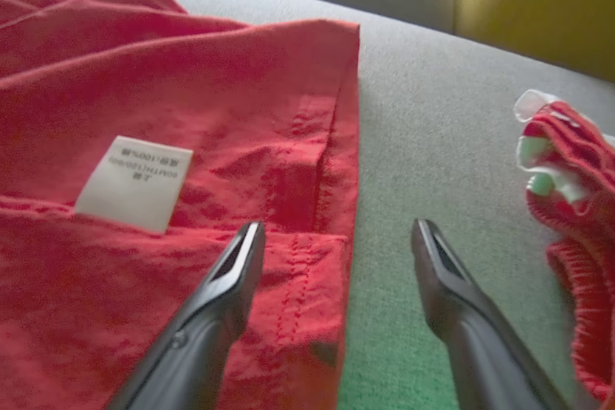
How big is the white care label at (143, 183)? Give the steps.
Physical size ≈ 2.9 cm
Edges: (93, 171), (178, 192)
Apparent size = √((178 − 93)² + (192 − 171)²) = 88 px
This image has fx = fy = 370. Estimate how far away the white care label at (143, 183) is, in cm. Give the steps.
Distance = focal length × physical size ÷ apparent size = 370 × 2.9 ÷ 88 = 12.2 cm
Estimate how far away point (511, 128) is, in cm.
22.1
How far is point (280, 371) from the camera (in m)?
0.098
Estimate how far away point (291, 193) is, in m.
0.141
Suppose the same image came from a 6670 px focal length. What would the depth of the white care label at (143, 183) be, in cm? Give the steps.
Distance = focal length × physical size ÷ apparent size = 6670 × 2.9 ÷ 88 = 219.8 cm
